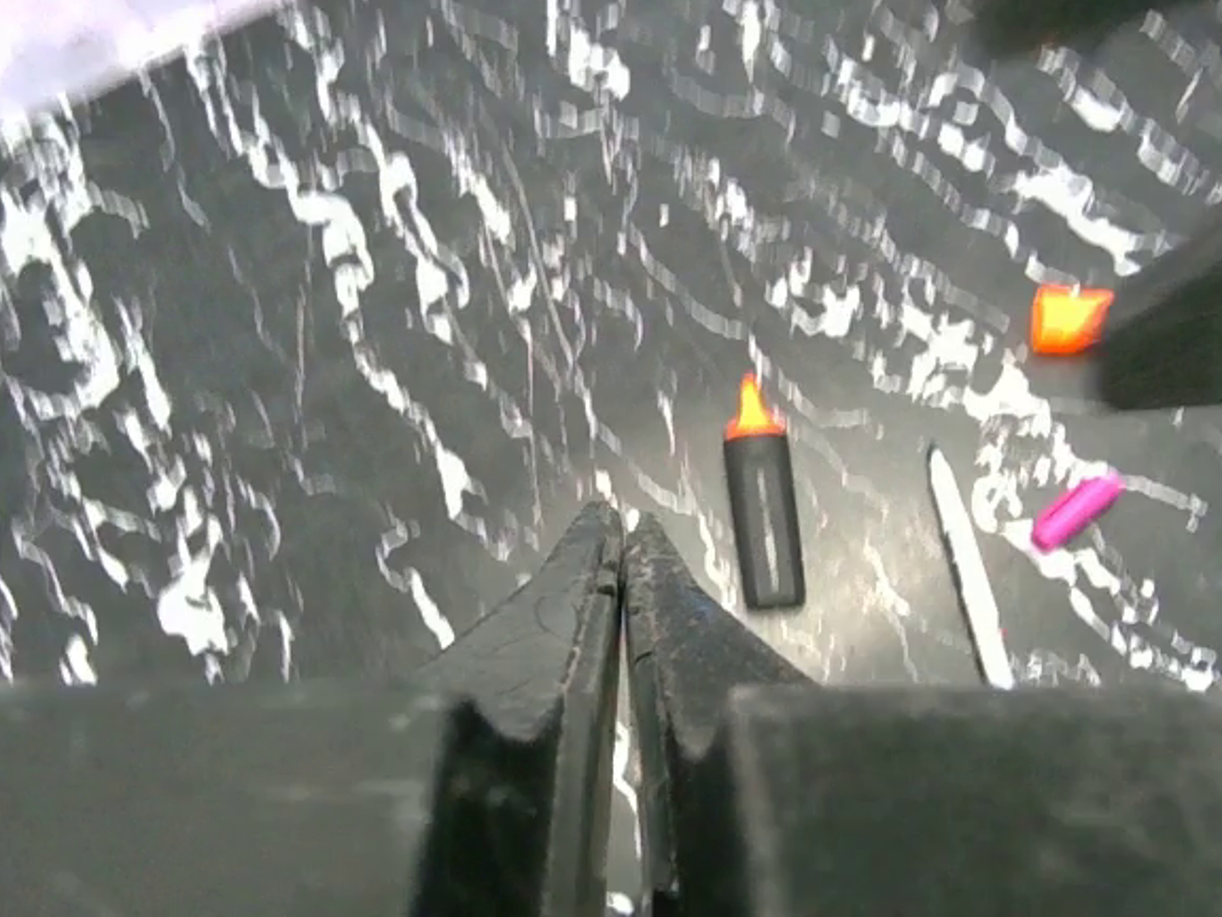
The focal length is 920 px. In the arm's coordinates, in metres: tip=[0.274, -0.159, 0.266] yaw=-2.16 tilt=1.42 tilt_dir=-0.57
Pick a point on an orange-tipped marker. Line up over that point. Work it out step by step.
Orange-tipped marker: pixel (760, 472)
Going straight down, the gripper lands at: (695, 784)
Error right in the picture ≈ 0.033 m
Error up in the picture ≈ 0.129 m
Picture right, in the arm's axes = (cos(yaw), sin(yaw)) = (cos(-2.16), sin(-2.16)) = (-0.556, -0.831)
Picture up, in the arm's axes = (-sin(yaw), cos(yaw)) = (0.831, -0.556)
Move = error right × picture right + error up × picture up = 0.033 × (-0.556, -0.831) + 0.129 × (0.831, -0.556) = (0.089, -0.099) m
Target = tip + move = (0.274, -0.159) + (0.089, -0.099) = (0.363, -0.258) m
Distance to move = √(0.089² + (-0.099)²) = 0.133 m
Lined up before the move (within 0.02 m)? 0.133 ≥ 0.02, so no
